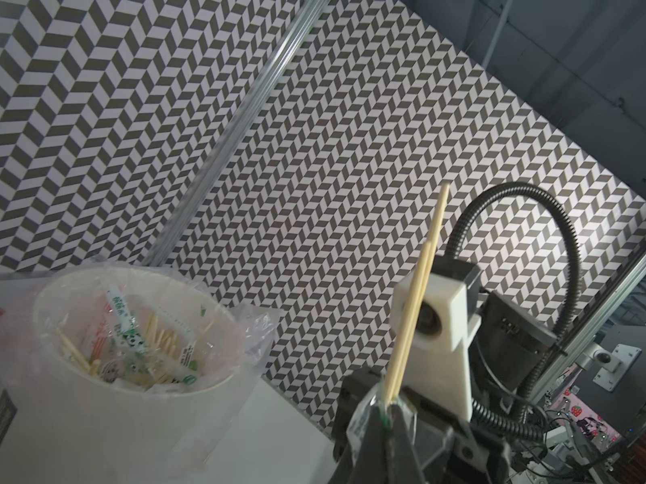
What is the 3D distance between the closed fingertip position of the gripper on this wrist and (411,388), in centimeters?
6.9

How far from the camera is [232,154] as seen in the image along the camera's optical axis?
2.552 ft

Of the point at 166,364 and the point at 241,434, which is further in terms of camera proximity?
the point at 241,434

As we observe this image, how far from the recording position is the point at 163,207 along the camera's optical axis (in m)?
0.76

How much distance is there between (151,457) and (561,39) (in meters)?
2.72

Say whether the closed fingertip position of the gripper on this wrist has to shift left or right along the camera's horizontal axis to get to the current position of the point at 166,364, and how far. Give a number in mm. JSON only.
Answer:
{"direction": "left", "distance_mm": 198}

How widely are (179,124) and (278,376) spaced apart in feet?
1.99

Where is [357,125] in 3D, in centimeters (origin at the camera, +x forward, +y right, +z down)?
(68.4, 9.4, -26.9)

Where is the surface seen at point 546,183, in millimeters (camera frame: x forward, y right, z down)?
(559, 520, -131)

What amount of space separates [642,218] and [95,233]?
1206 mm

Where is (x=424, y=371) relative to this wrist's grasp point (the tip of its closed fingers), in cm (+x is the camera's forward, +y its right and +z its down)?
(4.4, 3.7, 0.9)

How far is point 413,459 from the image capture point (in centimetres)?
5.7

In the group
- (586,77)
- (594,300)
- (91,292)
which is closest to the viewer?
(91,292)

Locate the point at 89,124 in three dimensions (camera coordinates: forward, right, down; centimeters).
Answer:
(53.4, -37.2, -17.7)

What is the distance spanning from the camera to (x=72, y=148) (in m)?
0.54

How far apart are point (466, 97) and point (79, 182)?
0.80 metres

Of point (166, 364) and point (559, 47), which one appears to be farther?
point (559, 47)

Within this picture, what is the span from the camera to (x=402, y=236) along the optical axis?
0.65 meters

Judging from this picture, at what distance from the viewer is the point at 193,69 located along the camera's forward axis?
0.59 meters

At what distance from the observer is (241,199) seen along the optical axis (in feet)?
2.53

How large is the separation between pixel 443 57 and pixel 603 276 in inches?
24.07

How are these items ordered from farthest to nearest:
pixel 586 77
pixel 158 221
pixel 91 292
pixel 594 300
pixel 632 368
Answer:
pixel 586 77 → pixel 158 221 → pixel 594 300 → pixel 632 368 → pixel 91 292

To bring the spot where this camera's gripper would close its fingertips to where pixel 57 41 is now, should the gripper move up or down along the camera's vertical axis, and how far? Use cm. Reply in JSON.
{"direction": "up", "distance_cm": 30.2}

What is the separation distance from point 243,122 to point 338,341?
575 millimetres

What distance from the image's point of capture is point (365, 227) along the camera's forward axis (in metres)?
0.68

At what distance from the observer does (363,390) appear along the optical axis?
153 mm

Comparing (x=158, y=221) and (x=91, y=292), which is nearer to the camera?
(x=91, y=292)
